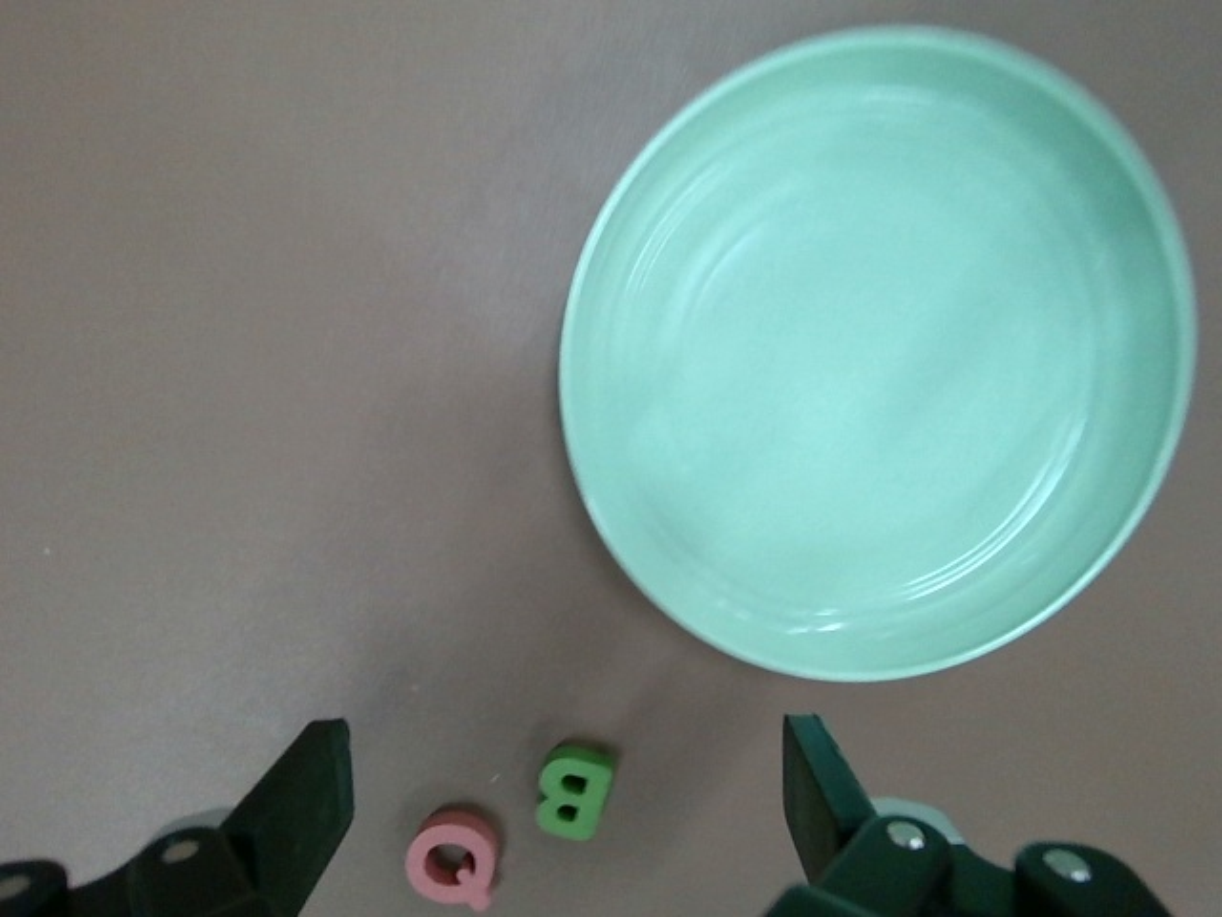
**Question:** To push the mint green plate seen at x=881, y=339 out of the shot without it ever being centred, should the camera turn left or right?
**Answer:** left

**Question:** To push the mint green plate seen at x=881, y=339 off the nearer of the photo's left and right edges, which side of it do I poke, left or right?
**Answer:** left

